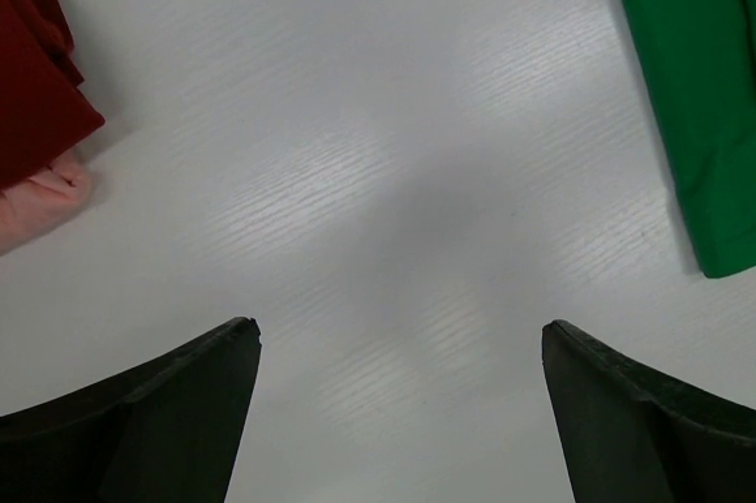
<question>Panning which way, right or left, would be a mistake if you want the red cloth at (x=47, y=116) centred in the shot?</question>
<answer>right</answer>
<question>The green shirt at (x=731, y=25) would end up on which side, left or right, if the picture were turned through 180°?</question>
<answer>left</answer>
